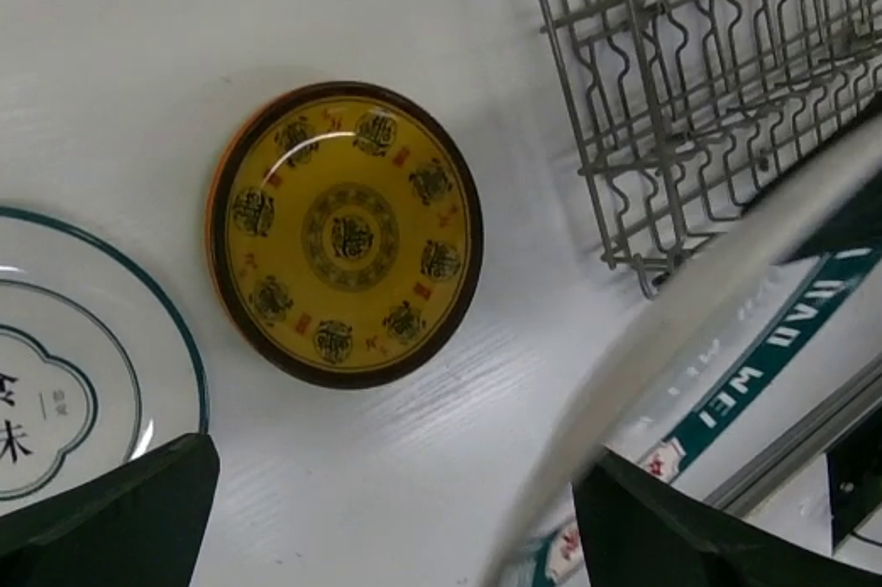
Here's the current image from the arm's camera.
Would you need to slide right to line up with the golden-brown patterned plate @ (346, 234)?
no
Does reaching the white plate @ (38, 361) mean moving the hand left or right?
left
how far forward must the claw go to be level with the golden-brown patterned plate @ (346, 234)
A rough figure will do. Write numbers in words.
nineteen centimetres
How far ahead of the fingertips, along the gripper's axis, is the white plate @ (38, 361)? A rough figure will do. Write numbers in words.
eleven centimetres
